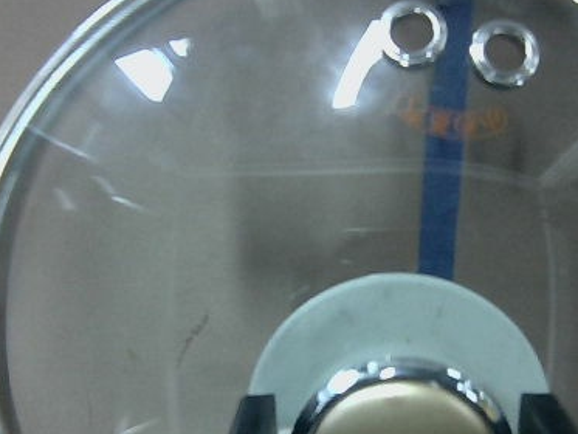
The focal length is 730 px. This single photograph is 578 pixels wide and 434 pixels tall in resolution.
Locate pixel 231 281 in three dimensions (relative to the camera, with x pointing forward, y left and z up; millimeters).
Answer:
(207, 16, -18)

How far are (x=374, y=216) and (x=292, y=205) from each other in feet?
0.07

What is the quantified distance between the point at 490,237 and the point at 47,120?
0.13m

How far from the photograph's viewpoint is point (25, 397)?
21.8 centimetres

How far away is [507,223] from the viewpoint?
0.20 m

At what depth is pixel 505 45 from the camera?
0.19 metres

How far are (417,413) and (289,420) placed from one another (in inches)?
1.20

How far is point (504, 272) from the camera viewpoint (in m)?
0.20

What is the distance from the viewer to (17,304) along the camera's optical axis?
214 mm

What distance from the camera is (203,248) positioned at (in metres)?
0.21

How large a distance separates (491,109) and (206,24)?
0.260ft

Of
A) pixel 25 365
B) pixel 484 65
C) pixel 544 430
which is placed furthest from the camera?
pixel 25 365

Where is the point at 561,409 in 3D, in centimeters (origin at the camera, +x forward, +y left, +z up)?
(13.7, -5.4, -3.8)

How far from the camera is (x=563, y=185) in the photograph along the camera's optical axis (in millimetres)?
193

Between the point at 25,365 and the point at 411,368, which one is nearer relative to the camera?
the point at 411,368

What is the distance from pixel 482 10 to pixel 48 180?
4.98 inches

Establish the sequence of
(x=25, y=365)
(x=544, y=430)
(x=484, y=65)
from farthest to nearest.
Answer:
(x=25, y=365) > (x=484, y=65) > (x=544, y=430)

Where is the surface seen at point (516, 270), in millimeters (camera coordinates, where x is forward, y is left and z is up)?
(198, -64, -15)

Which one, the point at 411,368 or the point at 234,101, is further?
the point at 234,101

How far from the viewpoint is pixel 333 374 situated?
0.15 metres

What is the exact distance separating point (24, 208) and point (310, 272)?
0.270 feet

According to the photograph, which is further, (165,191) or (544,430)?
(165,191)

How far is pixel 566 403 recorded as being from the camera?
0.20 metres
